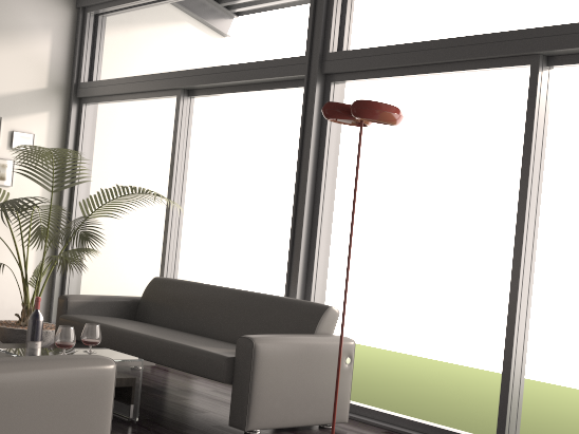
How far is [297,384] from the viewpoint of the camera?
5.27 m

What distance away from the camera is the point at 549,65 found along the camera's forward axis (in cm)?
533

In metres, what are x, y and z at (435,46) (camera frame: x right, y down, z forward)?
(0.87, -1.02, 5.73)

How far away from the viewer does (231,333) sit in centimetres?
604

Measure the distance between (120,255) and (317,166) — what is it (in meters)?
3.45

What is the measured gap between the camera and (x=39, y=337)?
5201 mm

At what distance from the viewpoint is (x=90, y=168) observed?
8.82m

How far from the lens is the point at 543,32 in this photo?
523 centimetres

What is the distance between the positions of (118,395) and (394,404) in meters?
2.26

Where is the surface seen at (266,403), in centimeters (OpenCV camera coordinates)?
(-13, 102, 511)

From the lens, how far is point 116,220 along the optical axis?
9177 millimetres

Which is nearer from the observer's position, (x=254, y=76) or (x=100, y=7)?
(x=254, y=76)

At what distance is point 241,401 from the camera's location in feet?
16.6

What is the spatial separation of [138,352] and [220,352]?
27.1 inches

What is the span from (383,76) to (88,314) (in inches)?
103

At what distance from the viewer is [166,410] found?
5.52 m

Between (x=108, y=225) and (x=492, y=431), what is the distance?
4.51 metres

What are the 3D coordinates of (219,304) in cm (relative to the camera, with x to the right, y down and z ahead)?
(-47, 59, 623)

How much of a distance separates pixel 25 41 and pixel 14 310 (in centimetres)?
248

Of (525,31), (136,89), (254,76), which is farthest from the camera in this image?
(136,89)

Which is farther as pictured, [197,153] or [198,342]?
[197,153]

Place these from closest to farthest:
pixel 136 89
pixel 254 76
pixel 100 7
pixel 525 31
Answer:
1. pixel 525 31
2. pixel 254 76
3. pixel 136 89
4. pixel 100 7

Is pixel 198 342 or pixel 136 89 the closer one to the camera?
pixel 198 342
